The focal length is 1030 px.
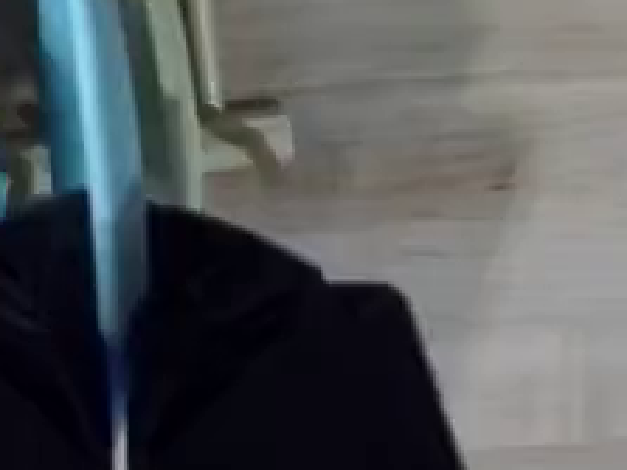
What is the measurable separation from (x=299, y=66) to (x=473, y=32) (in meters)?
0.06

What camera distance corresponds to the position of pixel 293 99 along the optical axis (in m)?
0.35

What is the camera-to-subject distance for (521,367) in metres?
0.40

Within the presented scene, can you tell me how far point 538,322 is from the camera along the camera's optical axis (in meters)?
0.40

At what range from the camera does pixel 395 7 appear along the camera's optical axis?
1.133 ft

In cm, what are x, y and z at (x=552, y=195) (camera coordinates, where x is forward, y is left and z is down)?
(37.9, -8.0, -1.4)

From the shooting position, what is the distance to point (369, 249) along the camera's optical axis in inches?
14.68

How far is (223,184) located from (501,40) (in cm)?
10.4

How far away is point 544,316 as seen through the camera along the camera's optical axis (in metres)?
0.40

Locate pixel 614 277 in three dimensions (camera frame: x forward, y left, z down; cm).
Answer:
(39.5, -10.3, 1.4)

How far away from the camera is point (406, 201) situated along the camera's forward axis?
14.54 inches

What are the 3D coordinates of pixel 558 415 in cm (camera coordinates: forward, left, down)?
(41.0, -8.7, 6.5)

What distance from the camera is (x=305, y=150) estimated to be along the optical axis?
356 mm

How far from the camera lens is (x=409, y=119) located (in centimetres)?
35.9

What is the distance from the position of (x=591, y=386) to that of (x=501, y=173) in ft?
0.30
